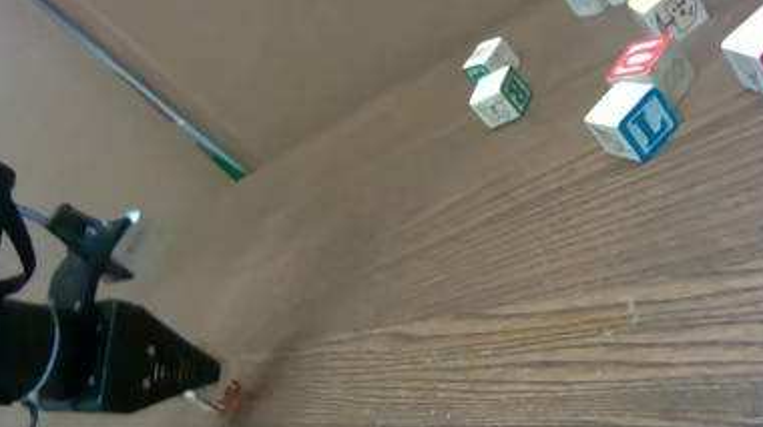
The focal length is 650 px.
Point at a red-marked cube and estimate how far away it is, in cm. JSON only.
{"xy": [653, 63], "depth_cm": 34.9}
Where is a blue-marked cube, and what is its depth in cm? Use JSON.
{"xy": [631, 121], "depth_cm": 33.9}
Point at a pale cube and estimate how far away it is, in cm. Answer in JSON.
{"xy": [667, 7], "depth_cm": 38.5}
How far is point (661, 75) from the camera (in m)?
0.35
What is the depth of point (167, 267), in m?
1.04
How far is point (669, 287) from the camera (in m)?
0.28
